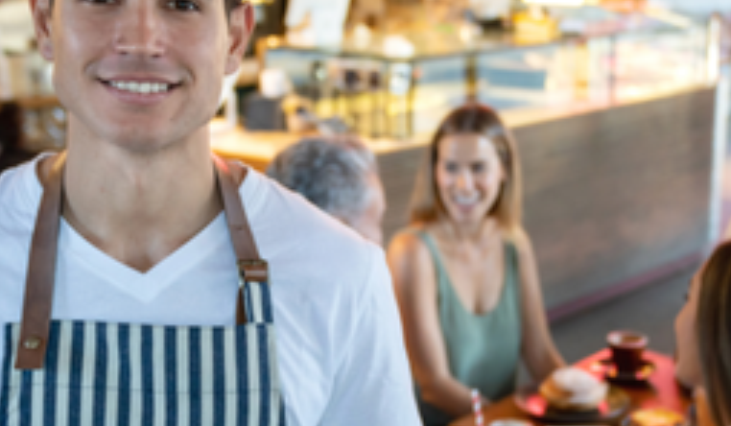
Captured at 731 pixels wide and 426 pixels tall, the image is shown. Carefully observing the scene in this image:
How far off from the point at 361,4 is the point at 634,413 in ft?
18.6

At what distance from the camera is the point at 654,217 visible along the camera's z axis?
654 centimetres

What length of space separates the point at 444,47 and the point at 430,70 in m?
0.20

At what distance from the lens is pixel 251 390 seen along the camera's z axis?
4.65 feet

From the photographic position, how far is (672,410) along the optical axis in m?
2.95

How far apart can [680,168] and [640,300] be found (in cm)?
88

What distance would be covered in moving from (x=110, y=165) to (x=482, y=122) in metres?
2.11

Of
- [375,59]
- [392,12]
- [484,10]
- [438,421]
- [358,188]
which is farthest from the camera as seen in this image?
[392,12]

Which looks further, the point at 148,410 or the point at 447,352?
the point at 447,352

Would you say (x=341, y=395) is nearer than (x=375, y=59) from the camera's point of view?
Yes

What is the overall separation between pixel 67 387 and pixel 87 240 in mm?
166

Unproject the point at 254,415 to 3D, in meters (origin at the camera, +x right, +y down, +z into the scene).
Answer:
(-0.12, 0.23, 1.42)

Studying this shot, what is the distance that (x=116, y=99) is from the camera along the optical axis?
1.36m

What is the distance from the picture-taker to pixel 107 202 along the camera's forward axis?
4.74 ft

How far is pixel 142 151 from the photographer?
1.41 meters

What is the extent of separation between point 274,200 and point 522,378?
3620mm

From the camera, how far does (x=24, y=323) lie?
1.40 meters

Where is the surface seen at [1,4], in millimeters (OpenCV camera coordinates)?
(-1888, -1083, 6842)

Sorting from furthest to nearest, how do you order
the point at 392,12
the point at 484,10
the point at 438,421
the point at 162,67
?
1. the point at 392,12
2. the point at 484,10
3. the point at 438,421
4. the point at 162,67

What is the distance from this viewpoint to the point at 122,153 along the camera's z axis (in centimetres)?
144

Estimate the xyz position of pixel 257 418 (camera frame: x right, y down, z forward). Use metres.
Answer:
(-0.12, 0.23, 1.42)

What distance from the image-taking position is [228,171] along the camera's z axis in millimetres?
1509
